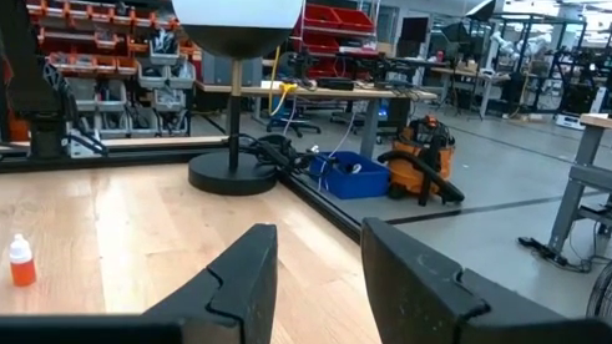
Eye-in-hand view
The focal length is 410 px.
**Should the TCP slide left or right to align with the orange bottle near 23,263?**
left

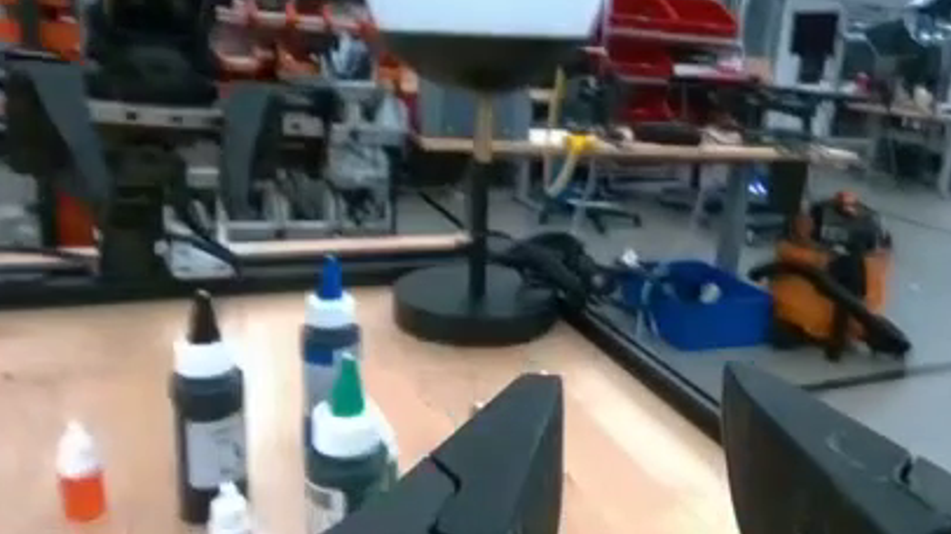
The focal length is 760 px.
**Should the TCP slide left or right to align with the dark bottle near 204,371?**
left

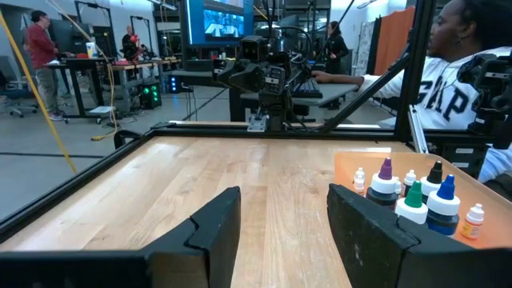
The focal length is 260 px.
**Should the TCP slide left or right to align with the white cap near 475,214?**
right

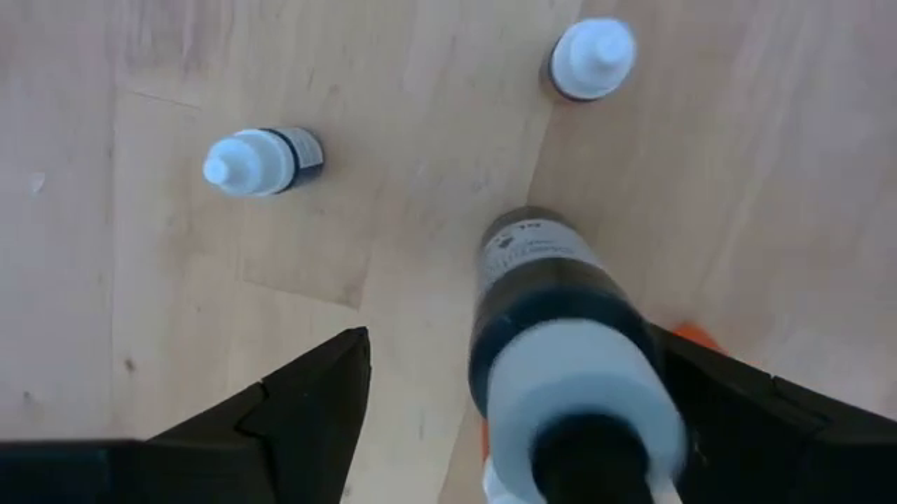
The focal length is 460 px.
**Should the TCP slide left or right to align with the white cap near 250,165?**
left

